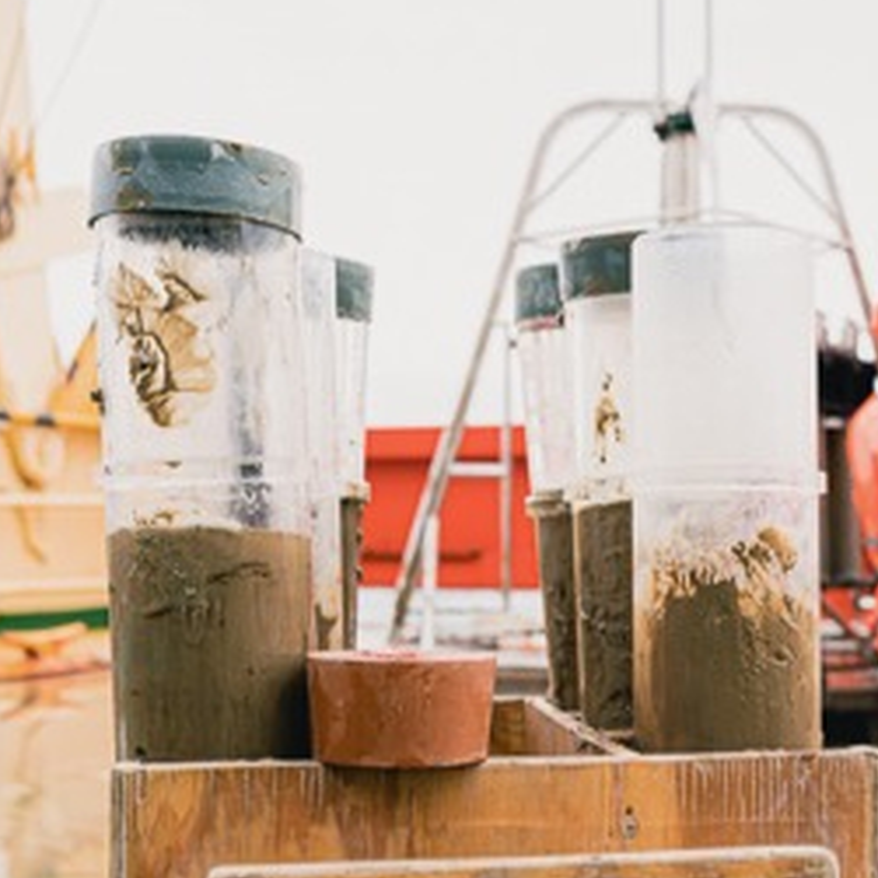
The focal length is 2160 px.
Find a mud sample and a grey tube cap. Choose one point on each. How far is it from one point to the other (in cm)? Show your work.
Mud sample: at (208, 641), depth: about 105.9 cm
Grey tube cap: at (194, 180), depth: about 103.8 cm
Offset across the image: about 22.3 cm
Depth offset = 105.9 - 103.8 = 2.1 cm
Total distance = sqrt(offset across the image^2 + depth offset^2) = sqrt(22.3^2 + 2.1^2) = 22.4 cm
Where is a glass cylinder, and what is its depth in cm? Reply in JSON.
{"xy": [204, 445], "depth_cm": 105.7}
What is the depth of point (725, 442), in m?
1.118
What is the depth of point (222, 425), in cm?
105.9
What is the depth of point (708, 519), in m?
1.120
